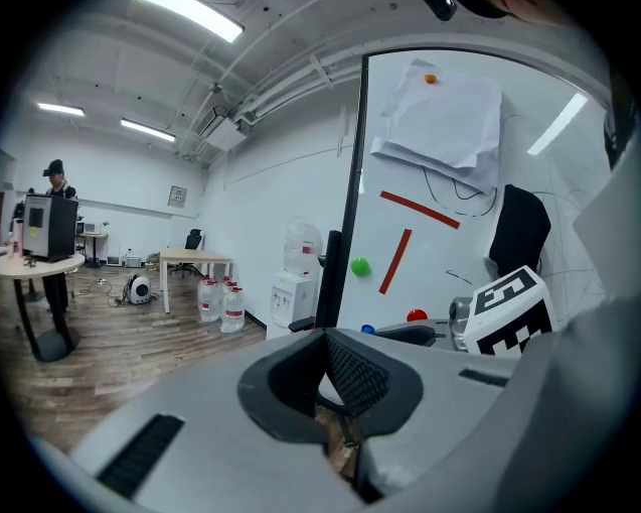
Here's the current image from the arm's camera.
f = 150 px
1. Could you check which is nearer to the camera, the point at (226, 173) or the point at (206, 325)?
The point at (206, 325)
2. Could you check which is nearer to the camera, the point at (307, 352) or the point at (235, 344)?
The point at (307, 352)
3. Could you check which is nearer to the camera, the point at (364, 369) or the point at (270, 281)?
The point at (364, 369)
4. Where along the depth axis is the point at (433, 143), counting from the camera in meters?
Roughly 0.17 m
